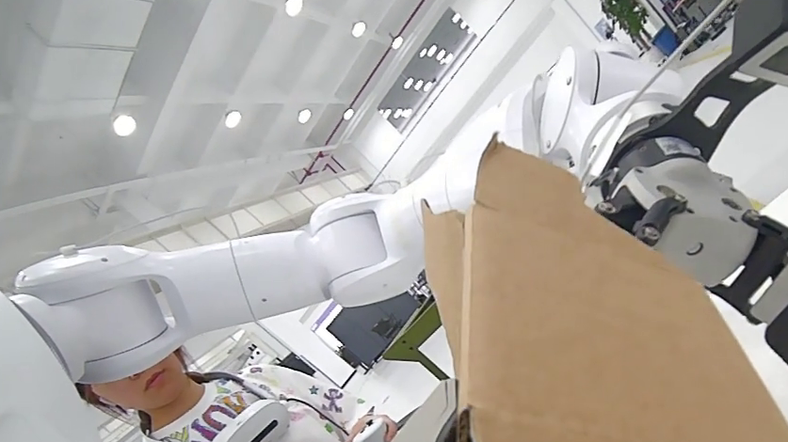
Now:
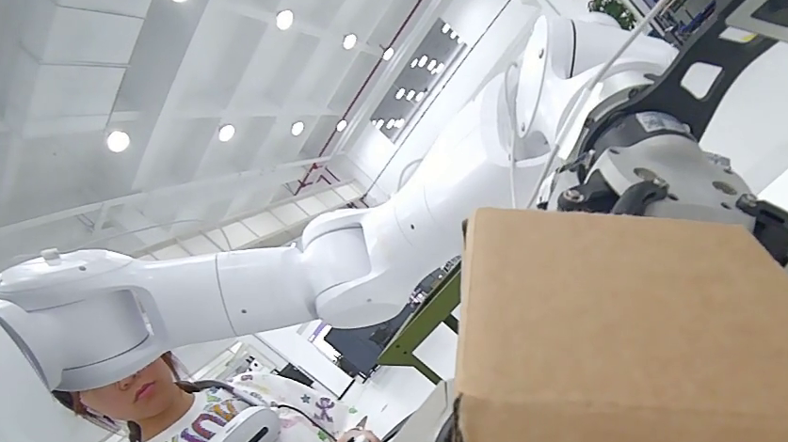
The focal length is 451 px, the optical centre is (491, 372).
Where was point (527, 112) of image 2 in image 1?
[553, 131]
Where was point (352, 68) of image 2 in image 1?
[361, 56]
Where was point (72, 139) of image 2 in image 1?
[78, 123]
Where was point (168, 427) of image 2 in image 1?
[178, 417]
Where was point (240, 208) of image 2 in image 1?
[245, 195]
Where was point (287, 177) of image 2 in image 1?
[293, 165]
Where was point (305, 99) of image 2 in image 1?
[313, 86]
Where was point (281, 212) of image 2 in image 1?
[286, 200]
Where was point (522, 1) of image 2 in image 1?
out of view
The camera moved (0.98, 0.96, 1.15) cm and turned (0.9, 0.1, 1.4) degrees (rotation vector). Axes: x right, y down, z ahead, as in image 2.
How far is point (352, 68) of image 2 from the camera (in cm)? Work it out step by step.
Match in image 1: (361, 56)
Lens distortion: too large to triangulate
Estimated depth ~ 591.6 cm
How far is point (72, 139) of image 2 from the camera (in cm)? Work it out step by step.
Match in image 1: (78, 123)
Lens distortion: too large to triangulate
Estimated depth ~ 390.6 cm
